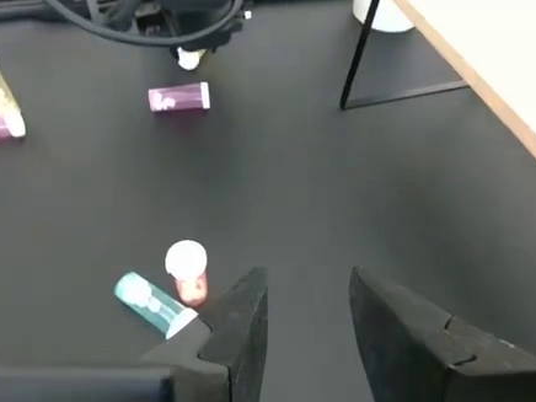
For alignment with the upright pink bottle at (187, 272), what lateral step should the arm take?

6.7 centimeters left

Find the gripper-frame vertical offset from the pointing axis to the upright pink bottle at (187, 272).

7.6 centimeters down

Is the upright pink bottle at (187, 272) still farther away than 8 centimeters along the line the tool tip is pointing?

Yes

